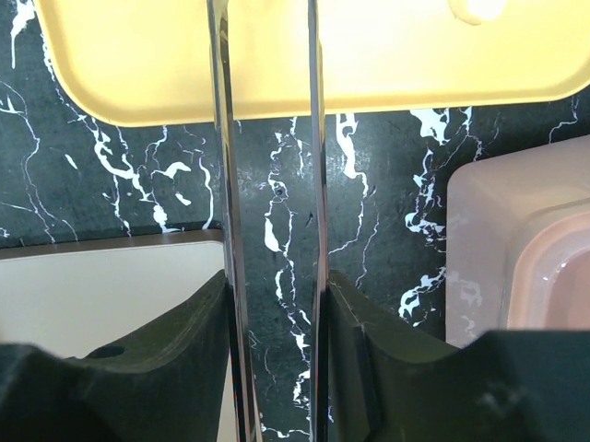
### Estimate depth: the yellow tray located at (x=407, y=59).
about 0.225 meters

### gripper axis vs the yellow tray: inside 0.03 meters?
no

